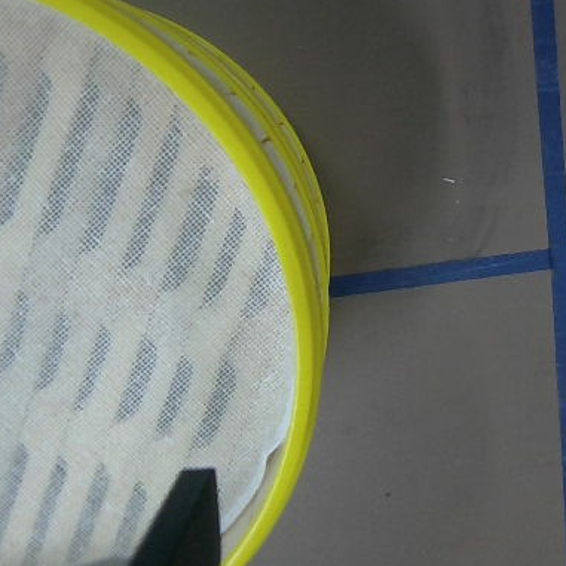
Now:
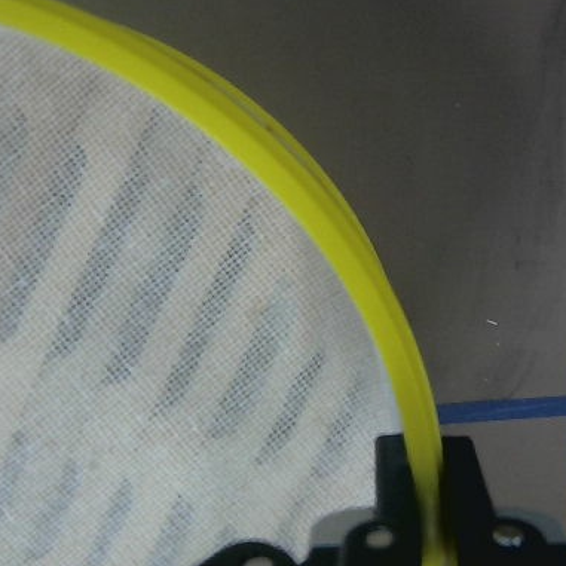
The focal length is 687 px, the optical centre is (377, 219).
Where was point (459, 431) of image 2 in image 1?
[431, 292]
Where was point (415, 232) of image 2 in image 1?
[360, 95]
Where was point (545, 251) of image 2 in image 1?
[496, 103]
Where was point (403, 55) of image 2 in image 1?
out of view
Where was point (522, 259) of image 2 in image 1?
[472, 113]
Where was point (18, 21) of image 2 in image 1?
moved
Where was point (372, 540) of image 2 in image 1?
on the gripper
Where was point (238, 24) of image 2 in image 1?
out of view
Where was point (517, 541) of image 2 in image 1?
on the gripper
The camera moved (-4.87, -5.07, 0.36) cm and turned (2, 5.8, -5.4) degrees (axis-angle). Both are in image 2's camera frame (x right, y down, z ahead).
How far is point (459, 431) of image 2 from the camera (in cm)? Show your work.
Same point in image 1: (431, 292)
Lens distortion: small
Corrected for the turn = (431, 292) rotated by (-2, -5.8, 5.4) degrees = (353, 318)
Shift in y = 318 − 431 = -113 px
Pixels from centre = 318 − 219 = 99 px
Depth = (focal length × move down − pixels from centre × move ahead) / shift = (687 × (-5.07) − 99 × 0.36) / (-113) = (-3483.09 − 35.64) / (-113) = -3518.73 / (-113) = 31.1 cm
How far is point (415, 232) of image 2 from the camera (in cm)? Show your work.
Same point in image 1: (360, 95)
Lens distortion: small
Corrected for the turn = (360, 95) rotated by (-2, -5.8, 5.4) degrees = (301, 115)
Shift in y = 115 − 232 = -117 px
Pixels from centre = 115 − 219 = -104 px
Depth = (focal length × move down − pixels from centre × move ahead) / shift = (687 × (-5.07) − (-104) × 0.36) / (-117) = (-3483.09 − (-37.44)) / (-117) = -3445.65 / (-117) = 29.4 cm
